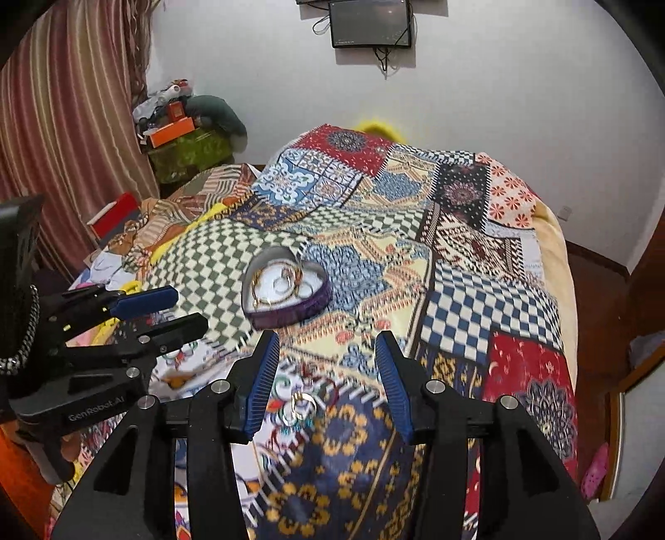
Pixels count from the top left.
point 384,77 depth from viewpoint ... 0.985 metres.
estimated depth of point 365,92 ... 1.084 metres.
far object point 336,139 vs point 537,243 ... Point 336,139.
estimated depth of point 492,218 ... 0.474 metres.
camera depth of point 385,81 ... 0.998 metres.
